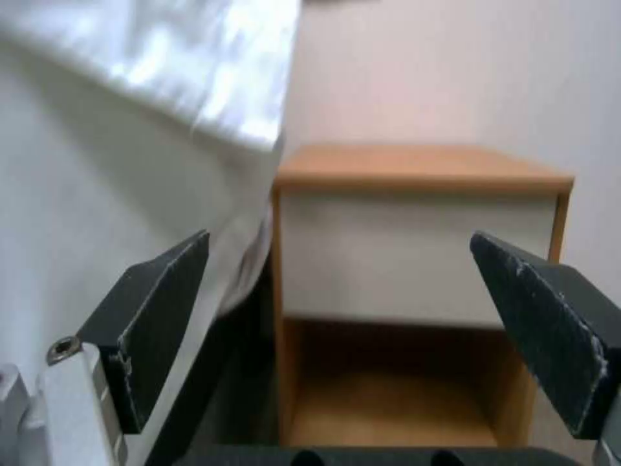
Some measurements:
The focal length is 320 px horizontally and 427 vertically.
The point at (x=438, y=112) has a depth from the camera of 27.4 inches.
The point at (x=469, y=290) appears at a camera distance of 17.3 inches.
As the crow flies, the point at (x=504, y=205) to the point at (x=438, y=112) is 13.3 inches.
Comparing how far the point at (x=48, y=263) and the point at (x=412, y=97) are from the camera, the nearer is the point at (x=48, y=263).
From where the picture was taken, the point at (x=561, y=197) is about 15.6 inches away.
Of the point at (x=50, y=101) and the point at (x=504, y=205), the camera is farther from the point at (x=504, y=205).
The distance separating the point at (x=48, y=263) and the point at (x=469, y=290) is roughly 17.9 inches.
